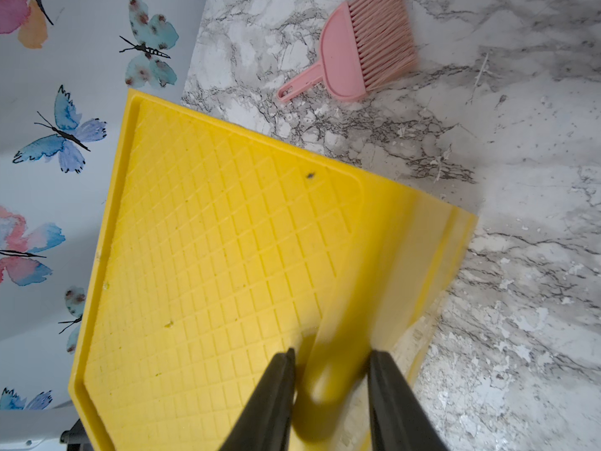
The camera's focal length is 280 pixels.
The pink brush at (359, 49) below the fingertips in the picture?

no

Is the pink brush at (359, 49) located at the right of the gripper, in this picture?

yes

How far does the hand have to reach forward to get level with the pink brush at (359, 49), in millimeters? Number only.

317

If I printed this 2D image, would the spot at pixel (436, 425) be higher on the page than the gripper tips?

no

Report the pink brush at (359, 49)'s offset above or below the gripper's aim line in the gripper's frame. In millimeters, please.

100 up

